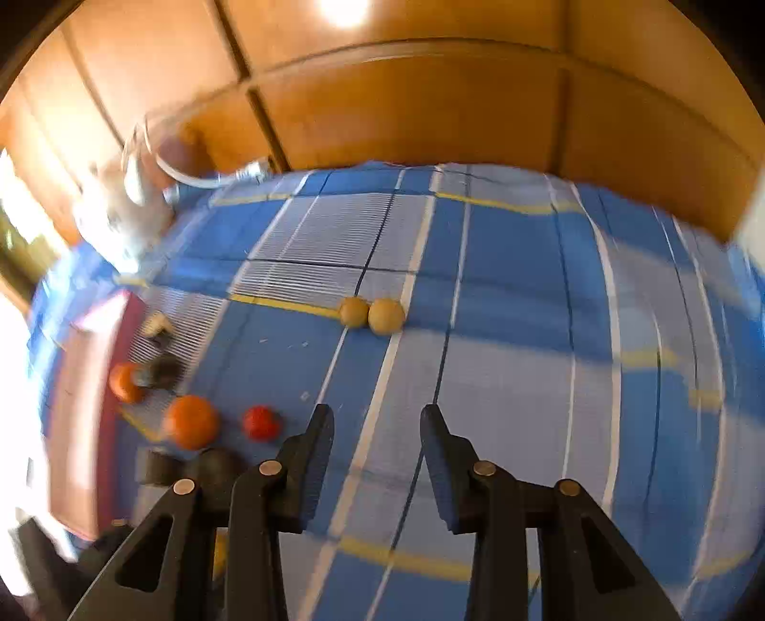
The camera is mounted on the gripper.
I'd like to know the width of the small round brownish fruit seen at (386, 313).
[a] 2.6cm
[b] 5.4cm
[c] 0.6cm
[d] 1.2cm
a
What's the range from the camera to the small round brownish fruit seen at (386, 313)?
[a] 20.4cm
[b] 35.8cm
a
At what distance from the camera does the small red tomato appear?
[a] 17.7cm
[b] 8.9cm
[c] 4.4cm
[d] 35.2cm
a
